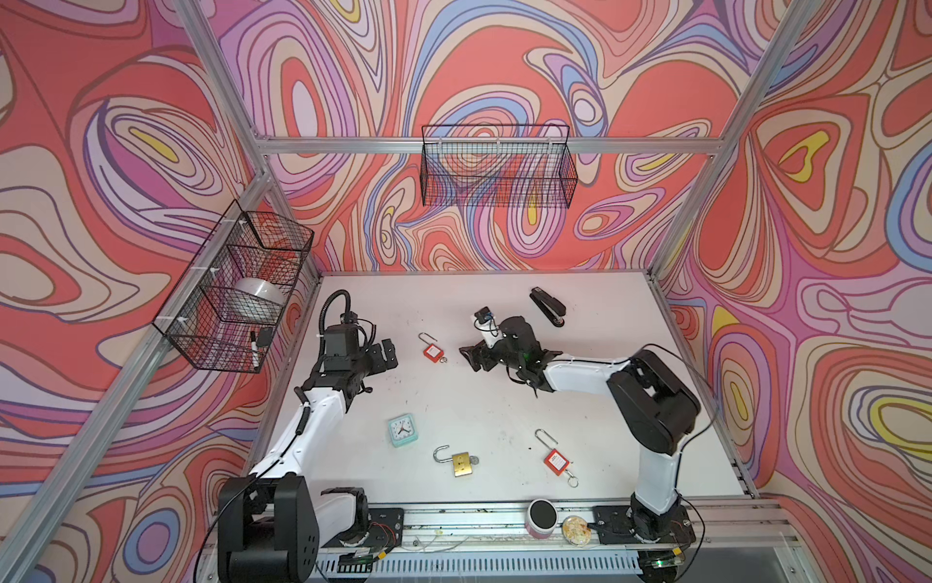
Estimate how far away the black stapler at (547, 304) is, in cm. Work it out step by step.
Actual size ≈ 14.8 cm
Edge pixels: (531, 288), (563, 320)
Size in pixels = √((563 − 531)² + (320 − 288)²) = 45 px
Focal length ≈ 360 px
Distance from the camera = focal length × actual size / size in pixels = 360 × 14.8 / 45 = 118.4 cm
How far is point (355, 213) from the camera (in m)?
1.095
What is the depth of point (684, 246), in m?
1.134
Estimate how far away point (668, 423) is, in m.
0.507
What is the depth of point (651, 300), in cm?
117.9
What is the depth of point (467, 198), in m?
1.080
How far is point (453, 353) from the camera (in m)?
1.026
